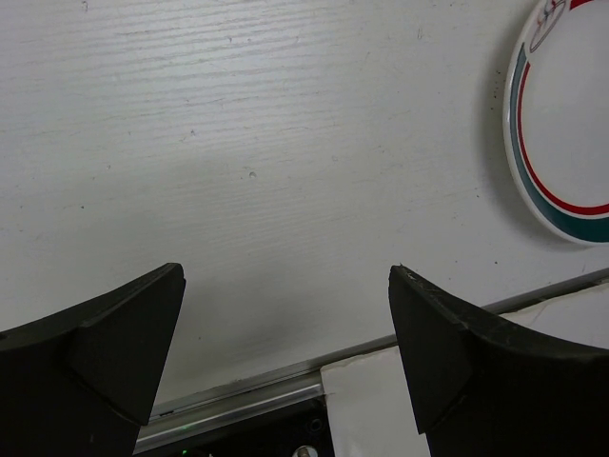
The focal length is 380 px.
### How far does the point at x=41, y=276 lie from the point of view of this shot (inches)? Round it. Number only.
8

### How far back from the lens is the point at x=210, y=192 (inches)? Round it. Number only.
9

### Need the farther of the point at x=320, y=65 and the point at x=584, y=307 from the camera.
point at x=584, y=307

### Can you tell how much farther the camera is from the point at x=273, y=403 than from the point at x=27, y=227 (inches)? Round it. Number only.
2

